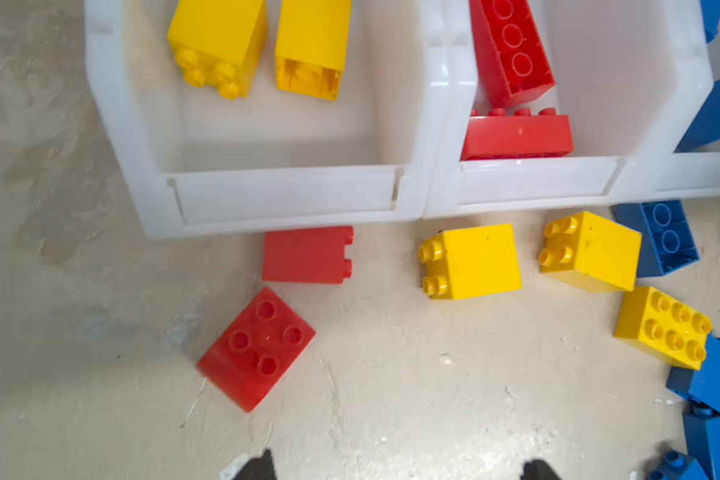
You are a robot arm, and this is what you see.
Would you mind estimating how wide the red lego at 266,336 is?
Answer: 3 centimeters
